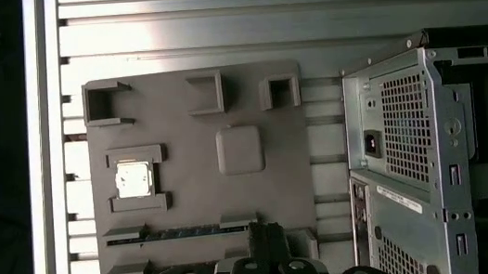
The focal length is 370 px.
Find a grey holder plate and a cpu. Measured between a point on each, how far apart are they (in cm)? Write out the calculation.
Grey holder plate: pixel (282, 179), depth ~ 36.7 cm
Cpu: pixel (134, 177), depth ~ 35.2 cm
Gap across the image ~ 14.4 cm
Depth gap = 36.7 - 35.2 = 1.5 cm
Total distance = sqrt(gap across the image**2 + depth gap**2) = sqrt(14.4**2 + 1.5**2) = 14.5 cm
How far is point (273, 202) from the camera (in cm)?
36.6
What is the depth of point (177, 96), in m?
0.369
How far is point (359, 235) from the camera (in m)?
0.345
